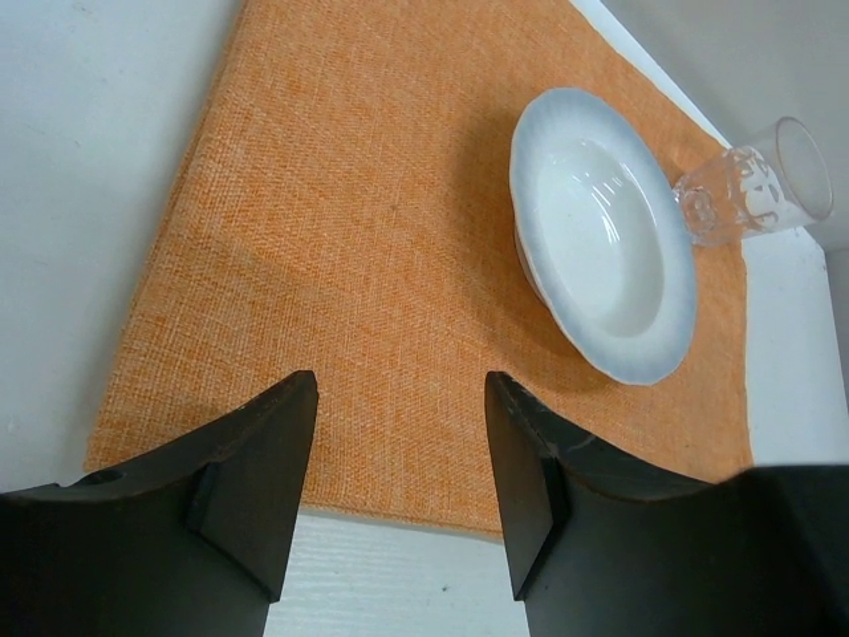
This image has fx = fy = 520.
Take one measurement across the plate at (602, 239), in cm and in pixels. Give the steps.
True span ≈ 17.6 cm
Edges: (541, 95), (660, 380)
Span in pixels = √((660 - 541)² + (380 - 95)²) = 309 px
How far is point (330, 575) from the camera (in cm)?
20.4
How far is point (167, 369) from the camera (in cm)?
16.6
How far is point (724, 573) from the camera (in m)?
0.042
